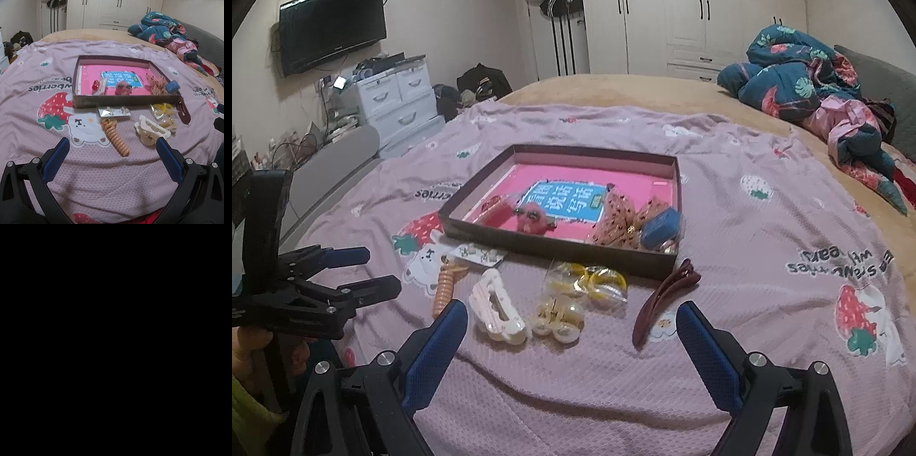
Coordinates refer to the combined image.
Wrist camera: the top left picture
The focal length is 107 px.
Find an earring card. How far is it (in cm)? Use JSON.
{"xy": [114, 111], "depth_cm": 22.1}
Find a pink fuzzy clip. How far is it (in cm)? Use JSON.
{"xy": [122, 87], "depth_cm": 26.0}
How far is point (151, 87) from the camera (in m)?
0.311
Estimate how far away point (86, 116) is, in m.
0.215
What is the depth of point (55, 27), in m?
2.022
